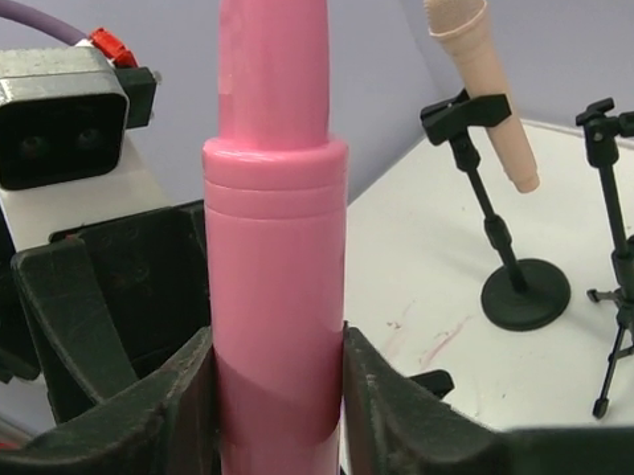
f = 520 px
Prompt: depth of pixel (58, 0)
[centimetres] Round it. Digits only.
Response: 74

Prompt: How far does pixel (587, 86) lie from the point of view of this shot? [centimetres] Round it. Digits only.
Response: 78

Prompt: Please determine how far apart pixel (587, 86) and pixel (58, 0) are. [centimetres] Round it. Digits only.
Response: 77

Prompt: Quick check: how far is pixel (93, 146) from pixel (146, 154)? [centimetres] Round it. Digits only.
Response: 73

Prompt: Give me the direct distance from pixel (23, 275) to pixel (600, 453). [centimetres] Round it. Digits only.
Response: 16

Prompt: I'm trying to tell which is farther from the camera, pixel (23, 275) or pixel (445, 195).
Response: pixel (445, 195)

